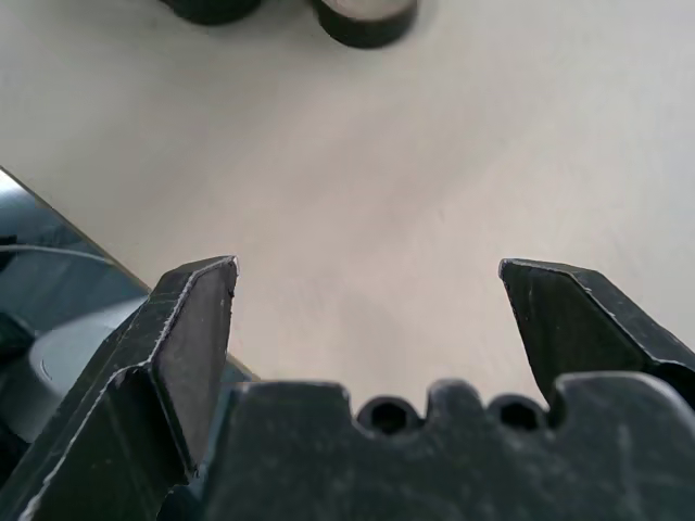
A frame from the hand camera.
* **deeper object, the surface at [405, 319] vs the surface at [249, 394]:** the surface at [405, 319]
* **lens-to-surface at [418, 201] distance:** 18.0 centimeters
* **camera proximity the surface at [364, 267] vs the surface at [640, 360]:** the surface at [640, 360]
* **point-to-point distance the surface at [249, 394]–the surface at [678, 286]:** 18.1 centimeters
